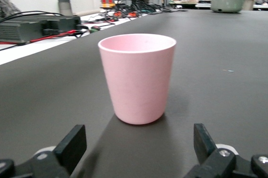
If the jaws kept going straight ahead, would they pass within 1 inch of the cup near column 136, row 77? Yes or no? No
